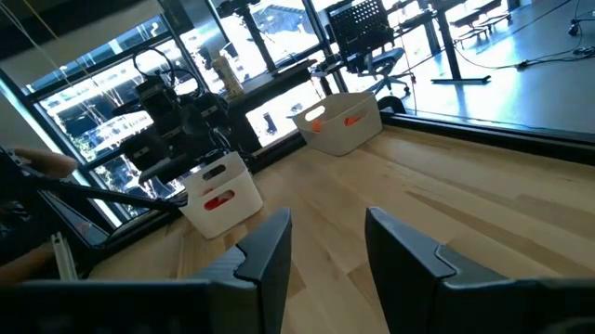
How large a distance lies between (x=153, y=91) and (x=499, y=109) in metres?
2.549

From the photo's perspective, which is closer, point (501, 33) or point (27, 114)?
point (27, 114)

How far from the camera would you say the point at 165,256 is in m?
0.574

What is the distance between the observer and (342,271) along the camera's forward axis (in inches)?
13.49

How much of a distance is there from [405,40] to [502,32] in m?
1.187

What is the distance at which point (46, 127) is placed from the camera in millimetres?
2844

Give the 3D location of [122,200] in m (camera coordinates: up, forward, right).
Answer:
(-0.076, 0.678, -0.409)

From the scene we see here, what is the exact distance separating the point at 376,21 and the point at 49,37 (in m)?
2.896

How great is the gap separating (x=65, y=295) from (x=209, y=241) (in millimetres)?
545

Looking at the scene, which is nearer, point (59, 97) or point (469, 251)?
point (469, 251)

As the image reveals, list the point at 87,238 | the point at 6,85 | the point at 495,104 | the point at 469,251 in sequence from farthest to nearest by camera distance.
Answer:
1. the point at 6,85
2. the point at 495,104
3. the point at 87,238
4. the point at 469,251

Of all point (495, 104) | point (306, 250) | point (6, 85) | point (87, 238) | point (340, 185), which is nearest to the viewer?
point (306, 250)

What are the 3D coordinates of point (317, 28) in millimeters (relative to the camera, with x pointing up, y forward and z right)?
(1285, 2762, 137)

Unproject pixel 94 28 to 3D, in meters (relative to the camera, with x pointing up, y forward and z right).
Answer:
(1.302, 2.776, -1.943)

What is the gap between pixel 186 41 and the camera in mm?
2926

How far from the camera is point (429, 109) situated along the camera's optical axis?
9.605 ft

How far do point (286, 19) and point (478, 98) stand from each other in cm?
186.8

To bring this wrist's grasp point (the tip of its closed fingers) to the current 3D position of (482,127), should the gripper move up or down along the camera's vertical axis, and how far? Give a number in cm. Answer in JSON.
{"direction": "up", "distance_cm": 7.8}

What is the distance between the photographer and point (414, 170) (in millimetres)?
459

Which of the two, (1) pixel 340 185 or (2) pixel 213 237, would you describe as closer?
(1) pixel 340 185

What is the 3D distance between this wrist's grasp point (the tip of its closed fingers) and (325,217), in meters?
0.350

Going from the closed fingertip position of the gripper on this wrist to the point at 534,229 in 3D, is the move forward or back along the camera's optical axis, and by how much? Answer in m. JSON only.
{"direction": "forward", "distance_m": 0.172}

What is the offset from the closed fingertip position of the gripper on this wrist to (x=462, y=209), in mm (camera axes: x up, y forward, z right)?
(-29, 235, 173)

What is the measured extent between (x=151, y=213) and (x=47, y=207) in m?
0.206

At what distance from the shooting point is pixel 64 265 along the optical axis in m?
0.621

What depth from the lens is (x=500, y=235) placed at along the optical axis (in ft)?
0.959

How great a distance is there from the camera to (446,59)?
10.826 feet
